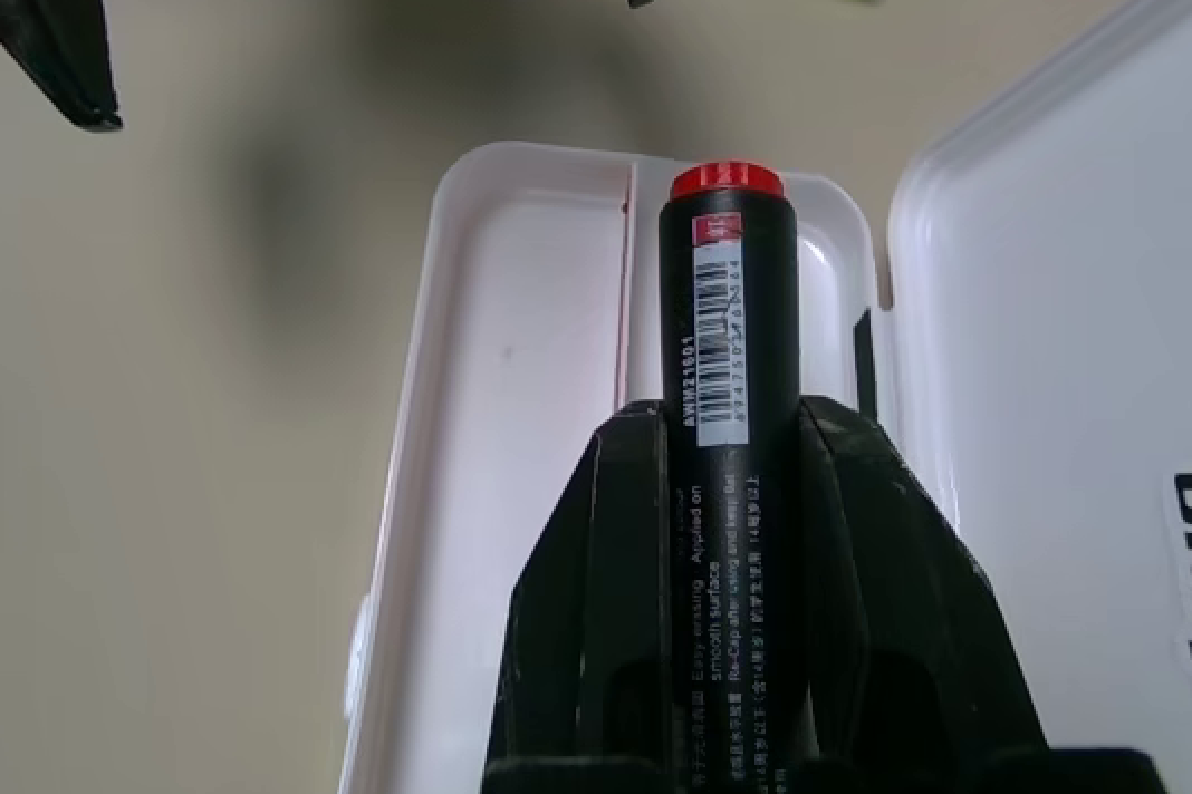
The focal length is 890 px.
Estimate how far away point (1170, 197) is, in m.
0.129
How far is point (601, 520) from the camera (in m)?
0.094
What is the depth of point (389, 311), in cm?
17.1
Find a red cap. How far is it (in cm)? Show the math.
Position in the image: (715, 175)
Edges: (674, 181), (779, 178)
Span in the image = sqrt((779 - 674)^2 + (181 - 178)^2) = 105 px
True span ≈ 1.4 cm
Distance = focal length * true span / span in the image = 890 * 1.4 / 105 = 11.9 cm
